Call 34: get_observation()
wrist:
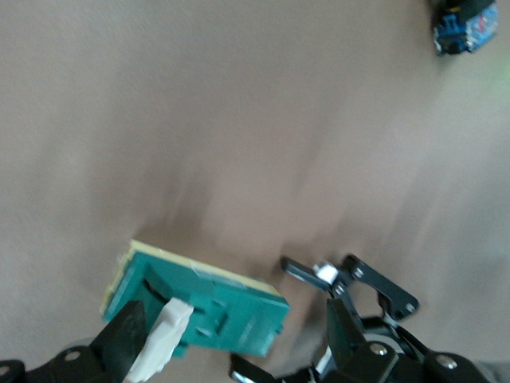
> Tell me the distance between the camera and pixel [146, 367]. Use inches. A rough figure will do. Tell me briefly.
Approximately 5 inches.
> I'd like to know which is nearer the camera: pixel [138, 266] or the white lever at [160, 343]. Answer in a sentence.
That would be the white lever at [160, 343].
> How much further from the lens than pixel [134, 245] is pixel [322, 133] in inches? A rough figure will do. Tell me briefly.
2 inches more distance.
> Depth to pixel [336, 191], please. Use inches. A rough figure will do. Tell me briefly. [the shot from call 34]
Roughly 10 inches.
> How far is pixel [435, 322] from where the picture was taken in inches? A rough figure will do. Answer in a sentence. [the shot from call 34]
The depth is 15 inches.
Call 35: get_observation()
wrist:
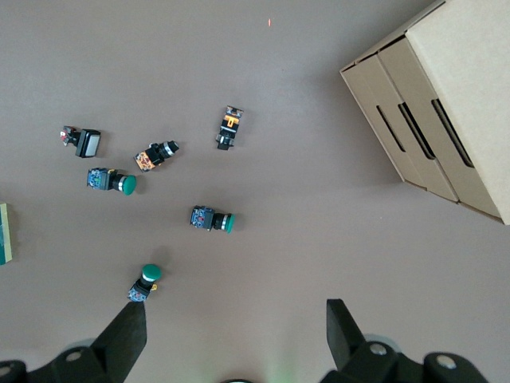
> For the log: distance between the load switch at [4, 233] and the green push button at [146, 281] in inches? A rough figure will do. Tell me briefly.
Just about 12 inches.
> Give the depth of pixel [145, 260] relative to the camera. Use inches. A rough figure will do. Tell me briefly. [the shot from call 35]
Estimated at 25 inches.
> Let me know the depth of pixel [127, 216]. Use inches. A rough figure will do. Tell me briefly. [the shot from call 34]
Close to 8 inches.
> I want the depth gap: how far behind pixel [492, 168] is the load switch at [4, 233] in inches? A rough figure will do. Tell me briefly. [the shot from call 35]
11 inches.
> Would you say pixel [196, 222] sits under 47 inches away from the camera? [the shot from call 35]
yes
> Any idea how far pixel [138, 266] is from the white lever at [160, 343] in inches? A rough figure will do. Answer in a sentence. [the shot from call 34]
It comes to 2 inches.
